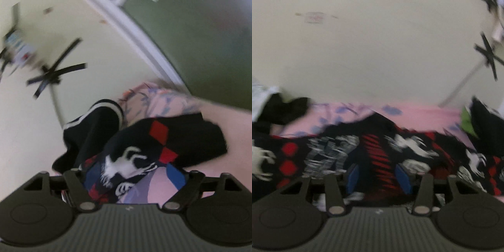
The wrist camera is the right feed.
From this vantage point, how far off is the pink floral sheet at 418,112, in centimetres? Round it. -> 38 centimetres.
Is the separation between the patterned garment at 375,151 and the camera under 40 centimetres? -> Yes.
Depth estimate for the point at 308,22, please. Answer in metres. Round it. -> 0.21 metres.
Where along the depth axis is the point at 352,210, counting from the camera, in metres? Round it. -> 0.06 metres.
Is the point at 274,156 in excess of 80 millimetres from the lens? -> Yes.
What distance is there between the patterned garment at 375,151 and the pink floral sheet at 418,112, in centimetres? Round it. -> 22 centimetres.
